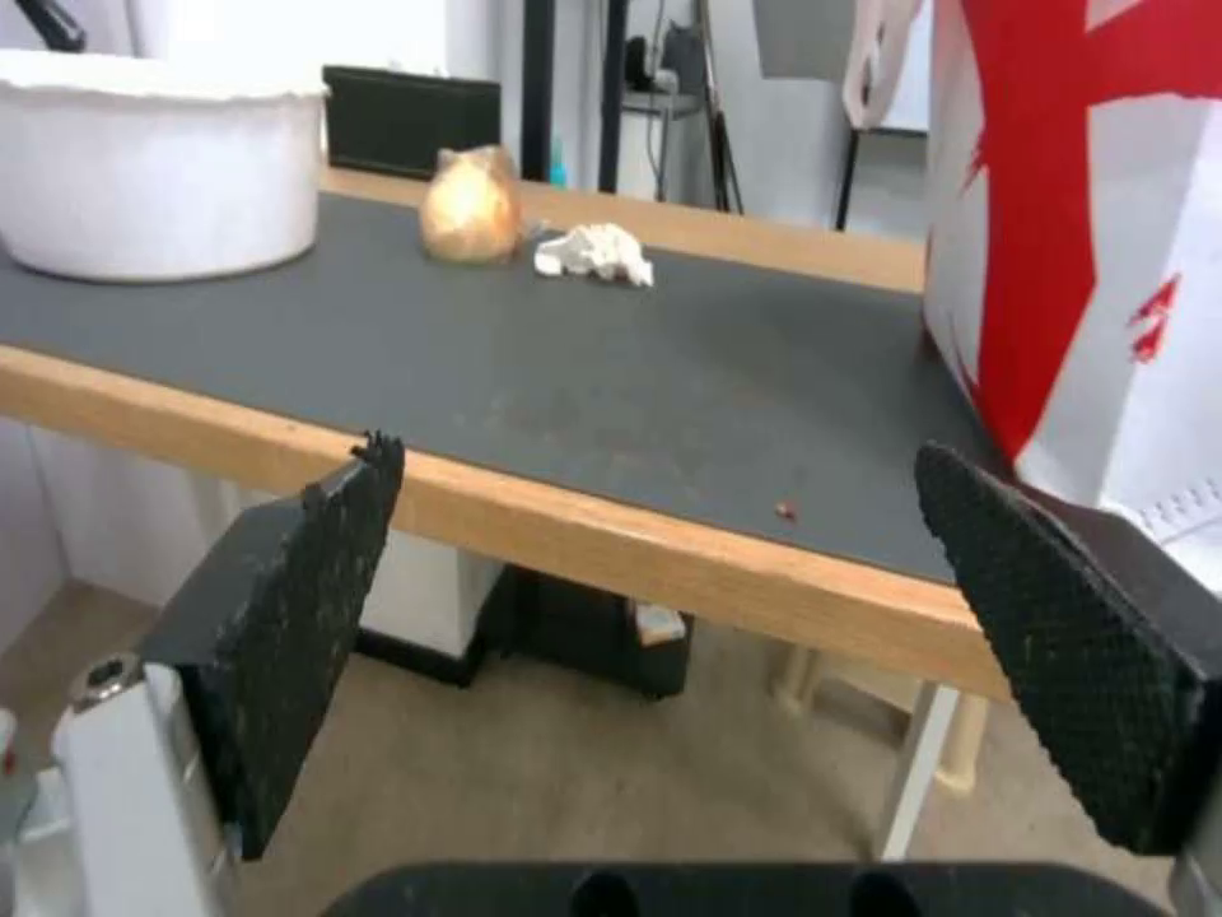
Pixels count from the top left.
1. Checking: how far is the white round bowl @ 159,178 from my camera right now in centimetres?
37.9 cm
2. Could you tell me how long the crumpled white tissue @ 595,255 is in the real world in centimetres?
8.8 cm
3. Depth to the crumpled white tissue @ 595,255, please. I need it in centimetres.
50.0 cm
4. From the camera, how far is the takeout bag @ 1082,228 in centimetres?
23.1 cm
